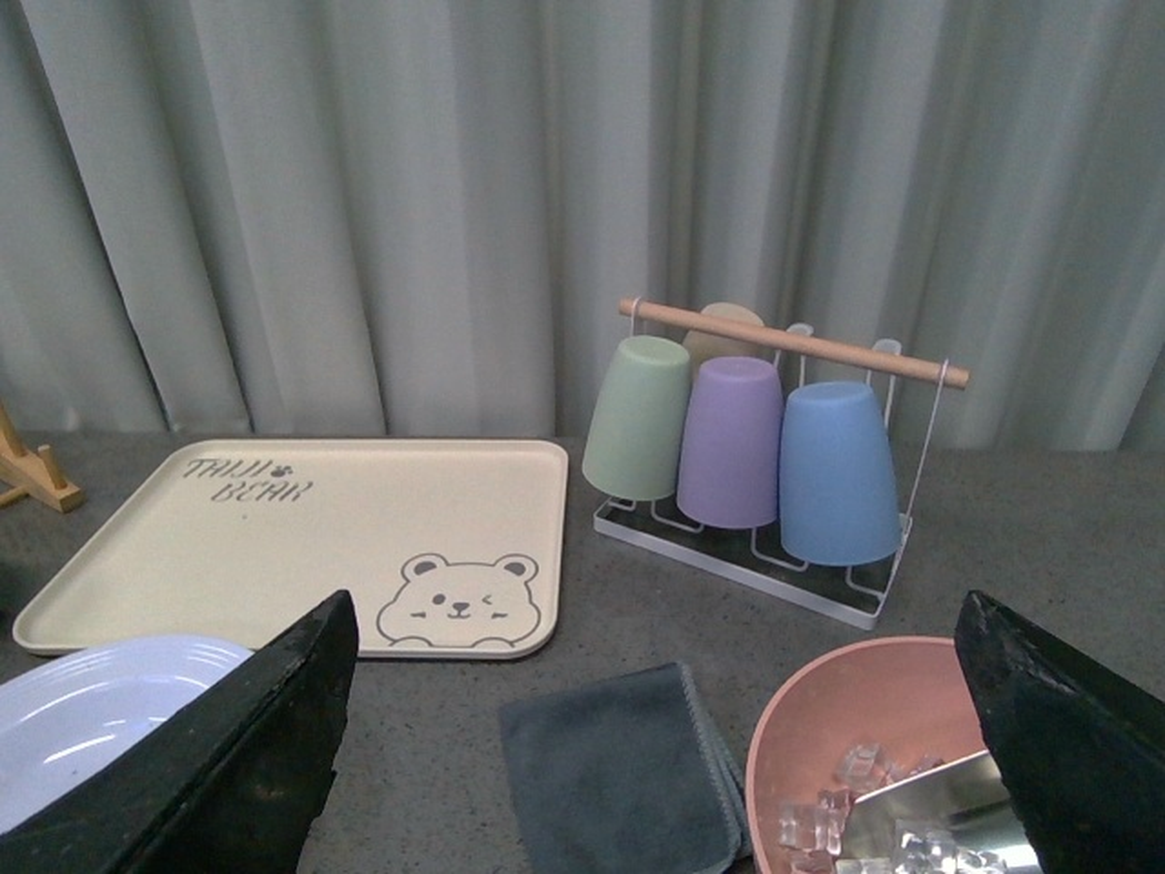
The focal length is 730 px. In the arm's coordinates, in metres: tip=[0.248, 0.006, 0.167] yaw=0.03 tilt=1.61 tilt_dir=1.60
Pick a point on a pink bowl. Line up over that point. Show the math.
Pink bowl: at (858, 701)
Spot straight below the gripper: below the image
Gap right in the image ≈ 0.128 m
Gap up in the image ≈ 0.190 m
Image right, in the arm's axes = (cos(yaw), sin(yaw)) = (cos(0.03), sin(0.03)) = (1.000, 0.030)
Image up, in the arm's axes = (-sin(yaw), cos(yaw)) = (-0.030, 1.000)
Move = gap right × image right + gap up × image up = 0.128 × (1.000, 0.030) + 0.190 × (-0.030, 1.000) = (0.122, 0.194) m
New position = tip + move = (0.248, 0.006) + (0.122, 0.194) = (0.370, 0.200) m
Length of the move = √(0.122² + 0.194²) = 0.229 m
Lined up before the move (within 0.02 m)? 0.229 ≥ 0.02, so no
